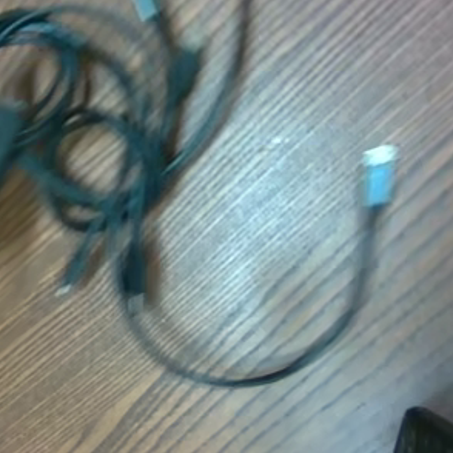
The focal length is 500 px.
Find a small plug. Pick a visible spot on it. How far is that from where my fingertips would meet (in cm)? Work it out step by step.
Where the fingertips would meet: pixel (154, 430), depth ~ 9.5 cm
Small plug: pixel (381, 156), depth ~ 26.6 cm
Forward = object depth - fingertip depth = 26.6 - 9.5 = 17.1 cm
Right of the fingertips ~ 12.0 cm
Down from the fingertips ~ -8.3 cm
Total distance = sqrt(forward**2 + right**2 + down**2) = sqrt(17.1**2 + 12.0**2 + (-8.3)**2) = 22.5 cm
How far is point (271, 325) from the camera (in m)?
0.288
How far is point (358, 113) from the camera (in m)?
0.269
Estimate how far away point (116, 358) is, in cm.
32.3
